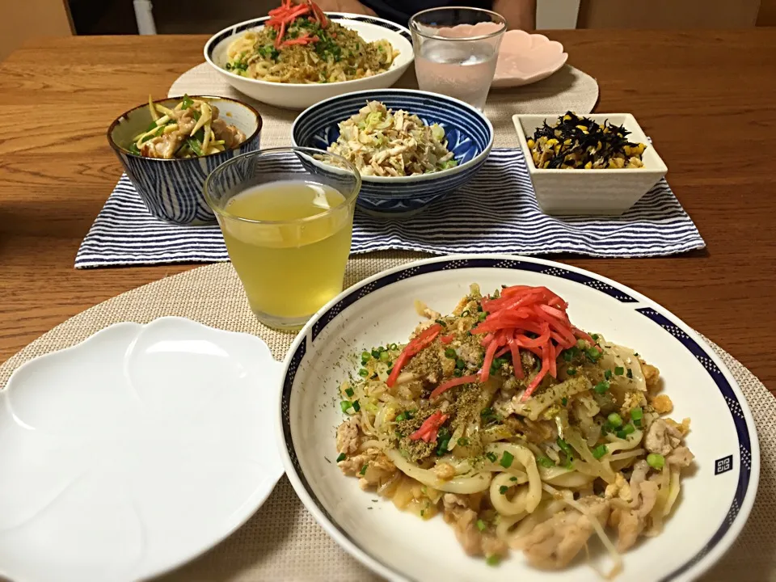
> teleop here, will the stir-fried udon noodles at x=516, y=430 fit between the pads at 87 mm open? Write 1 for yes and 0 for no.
0
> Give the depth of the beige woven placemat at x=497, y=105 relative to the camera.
That's 770 mm.
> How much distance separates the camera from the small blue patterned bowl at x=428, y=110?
I'd say 671 mm.
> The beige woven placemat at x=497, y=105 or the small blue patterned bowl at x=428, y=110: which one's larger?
The beige woven placemat, at its longest.
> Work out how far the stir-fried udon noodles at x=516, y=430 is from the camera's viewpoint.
Maybe 425 mm.
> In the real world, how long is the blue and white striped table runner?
Around 450 mm long.
